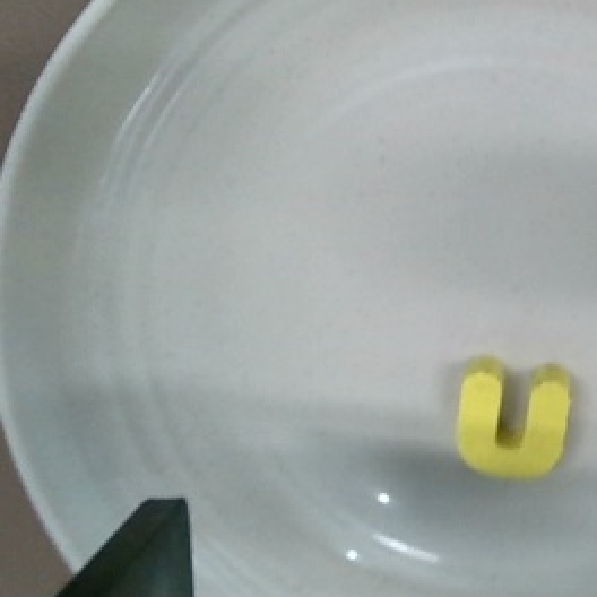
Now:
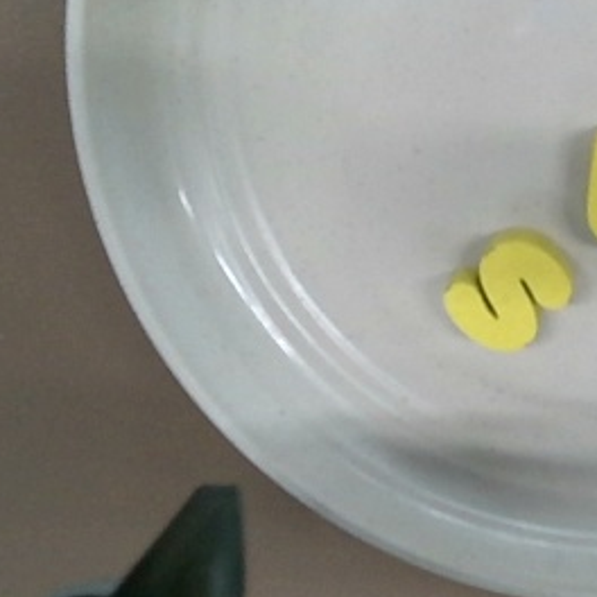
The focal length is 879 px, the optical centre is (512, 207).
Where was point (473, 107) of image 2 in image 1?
[358, 336]
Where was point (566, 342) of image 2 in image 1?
[443, 546]
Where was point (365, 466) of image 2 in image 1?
out of view
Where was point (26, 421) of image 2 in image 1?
out of view
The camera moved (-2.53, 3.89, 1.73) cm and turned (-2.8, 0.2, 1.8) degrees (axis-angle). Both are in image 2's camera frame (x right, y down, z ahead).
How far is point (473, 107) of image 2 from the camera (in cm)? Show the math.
In image 1: (358, 336)
Lens distortion: small
Without the rotation = (358, 336) rotated by (2.8, -0.2, -1.8) degrees = (359, 297)
Parallax in y = 297 - 107 = 190 px
Pixels from centre = 297 - 207 = 90 px
Depth = (focal length * move down - pixels from centre * move ahead) / parallax = (879 * 3.89 - 90 * 1.73) / 190 = (3419.31 - 155.7) / 190 = 3263.61 / 190 = 17.2 cm
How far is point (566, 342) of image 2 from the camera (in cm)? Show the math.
In image 1: (443, 546)
Lens distortion: small
Without the rotation = (443, 546) rotated by (2.8, -0.2, -1.8) degrees = (451, 500)
Parallax in y = 500 - 342 = 158 px
Pixels from centre = 500 - 207 = 293 px
Depth = (focal length * move down - pixels from centre * move ahead) / parallax = (879 * 3.89 - 293 * 1.73) / 158 = (3419.31 - 506.89) / 158 = 2912.42 / 158 = 18.4 cm
